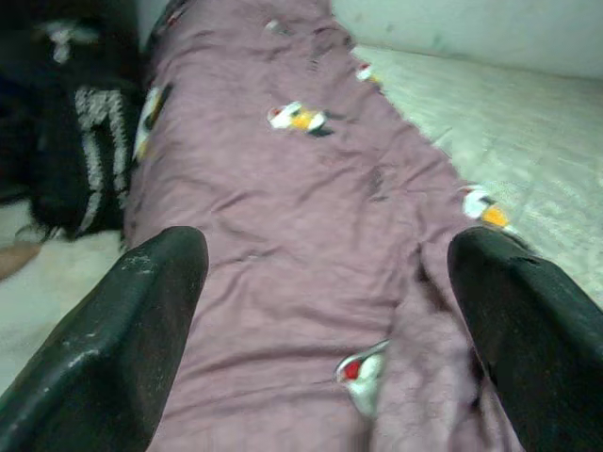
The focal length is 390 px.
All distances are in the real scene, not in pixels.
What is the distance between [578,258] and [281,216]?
40.3 cm

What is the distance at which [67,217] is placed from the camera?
2.900 feet

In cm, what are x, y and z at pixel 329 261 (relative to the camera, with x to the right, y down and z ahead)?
(2.6, 3.6, 37.9)

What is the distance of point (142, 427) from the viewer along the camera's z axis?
6.6 cm

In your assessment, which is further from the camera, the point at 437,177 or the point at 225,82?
the point at 225,82

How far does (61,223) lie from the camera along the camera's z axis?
0.889m

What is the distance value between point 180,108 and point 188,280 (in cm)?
58.7

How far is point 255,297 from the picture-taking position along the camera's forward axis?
0.328 metres

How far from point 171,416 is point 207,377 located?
0.033m

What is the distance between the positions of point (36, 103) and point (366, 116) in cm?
74.2

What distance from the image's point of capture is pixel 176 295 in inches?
3.15

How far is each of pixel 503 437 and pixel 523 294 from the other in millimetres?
197

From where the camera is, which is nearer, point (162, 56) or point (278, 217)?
point (278, 217)

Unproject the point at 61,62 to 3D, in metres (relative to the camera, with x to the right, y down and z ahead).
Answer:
(-0.532, -0.359, 0.840)

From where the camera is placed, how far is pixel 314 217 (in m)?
0.431

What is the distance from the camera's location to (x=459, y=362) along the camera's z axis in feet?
0.822

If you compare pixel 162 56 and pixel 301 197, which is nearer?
pixel 301 197

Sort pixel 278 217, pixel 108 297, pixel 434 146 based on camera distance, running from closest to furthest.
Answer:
pixel 108 297 < pixel 278 217 < pixel 434 146

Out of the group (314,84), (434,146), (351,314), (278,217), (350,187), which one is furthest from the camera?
(314,84)

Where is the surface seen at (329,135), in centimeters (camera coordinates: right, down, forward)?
(4.2, -14.5, 61.2)

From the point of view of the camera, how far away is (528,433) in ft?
0.229

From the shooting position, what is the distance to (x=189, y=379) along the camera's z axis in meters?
0.269

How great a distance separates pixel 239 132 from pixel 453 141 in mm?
427
